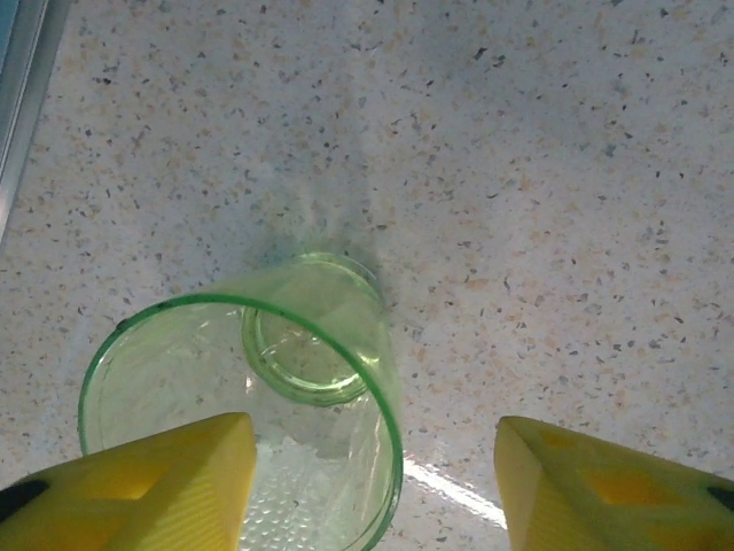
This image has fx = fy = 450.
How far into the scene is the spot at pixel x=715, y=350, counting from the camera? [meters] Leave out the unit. 0.153
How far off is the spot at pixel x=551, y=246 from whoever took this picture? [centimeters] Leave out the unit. 15.2
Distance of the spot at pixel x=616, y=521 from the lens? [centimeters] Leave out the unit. 5.5
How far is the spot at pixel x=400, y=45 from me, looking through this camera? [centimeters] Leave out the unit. 14.4
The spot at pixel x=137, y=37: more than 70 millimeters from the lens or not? Yes.
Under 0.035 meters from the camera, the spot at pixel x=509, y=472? No.
